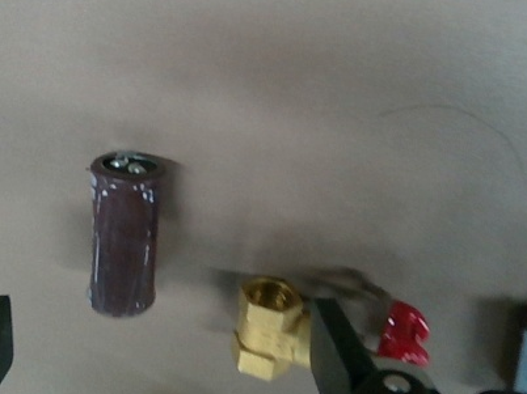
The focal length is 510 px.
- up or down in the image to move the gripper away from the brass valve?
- up
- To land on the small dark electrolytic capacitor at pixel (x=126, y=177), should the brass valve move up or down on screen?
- up
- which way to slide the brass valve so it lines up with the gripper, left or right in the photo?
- left
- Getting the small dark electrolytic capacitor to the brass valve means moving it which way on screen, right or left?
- right
